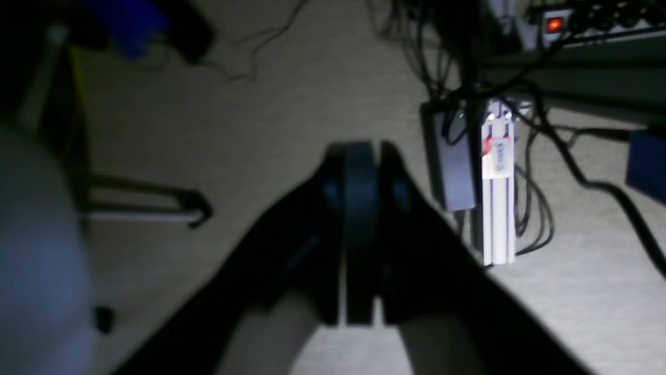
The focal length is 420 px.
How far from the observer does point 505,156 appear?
0.793 meters

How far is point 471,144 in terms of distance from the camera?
0.796 meters

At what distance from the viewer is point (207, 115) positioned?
0.944 metres

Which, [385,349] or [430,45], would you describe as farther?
[385,349]

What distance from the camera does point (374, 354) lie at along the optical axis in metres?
1.027

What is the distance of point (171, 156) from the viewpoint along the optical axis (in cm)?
97.6

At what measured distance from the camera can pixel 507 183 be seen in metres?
0.803

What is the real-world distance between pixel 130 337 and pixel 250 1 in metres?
0.868

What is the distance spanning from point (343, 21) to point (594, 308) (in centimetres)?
86.2

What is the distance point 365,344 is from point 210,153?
0.583m

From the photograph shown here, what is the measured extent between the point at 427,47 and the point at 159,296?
0.857 m

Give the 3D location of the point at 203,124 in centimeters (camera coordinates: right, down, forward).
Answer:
(-28.0, -13.6, 95.0)

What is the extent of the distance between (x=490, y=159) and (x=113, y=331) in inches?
39.85

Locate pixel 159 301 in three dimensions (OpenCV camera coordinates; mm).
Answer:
(-431, 286, 1070)

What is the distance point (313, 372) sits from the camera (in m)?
1.048

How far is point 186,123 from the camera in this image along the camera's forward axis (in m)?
0.955

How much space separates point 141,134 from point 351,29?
1.688 ft

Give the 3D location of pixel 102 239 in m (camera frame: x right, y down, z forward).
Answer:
(-0.548, 0.125, 1.039)

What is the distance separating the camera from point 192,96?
0.940 metres
